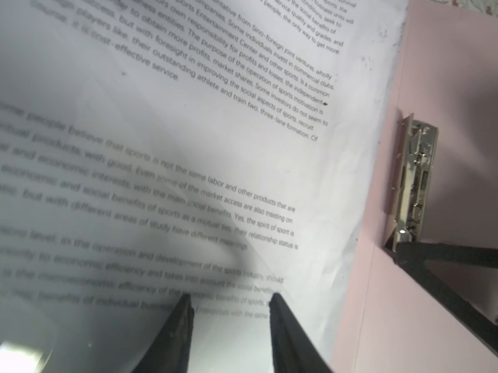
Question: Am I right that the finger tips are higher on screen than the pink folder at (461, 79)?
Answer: No

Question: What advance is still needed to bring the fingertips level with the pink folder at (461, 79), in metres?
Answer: 0.173 m

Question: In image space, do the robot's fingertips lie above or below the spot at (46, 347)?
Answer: Above

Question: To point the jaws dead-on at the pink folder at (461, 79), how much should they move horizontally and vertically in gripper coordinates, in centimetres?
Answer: Right: 24.0 cm; up: 8.4 cm

